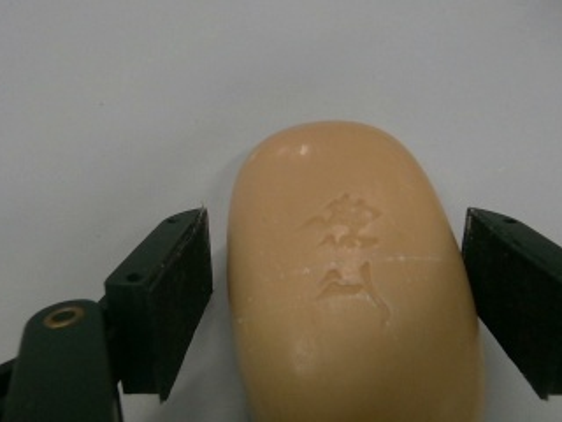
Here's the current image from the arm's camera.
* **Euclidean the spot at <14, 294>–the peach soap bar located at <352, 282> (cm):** 9.7
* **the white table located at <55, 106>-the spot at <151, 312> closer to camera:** spot at <151, 312>
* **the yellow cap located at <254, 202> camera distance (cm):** No yellow cap visible.
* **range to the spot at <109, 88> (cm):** 14.4
